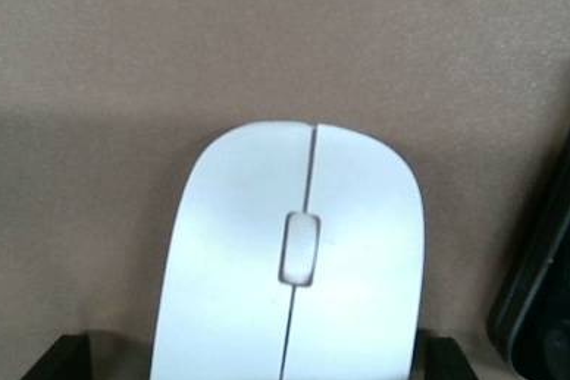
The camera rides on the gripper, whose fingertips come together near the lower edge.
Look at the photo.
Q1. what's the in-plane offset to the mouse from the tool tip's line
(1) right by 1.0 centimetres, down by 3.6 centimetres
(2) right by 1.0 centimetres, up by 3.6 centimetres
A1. 2

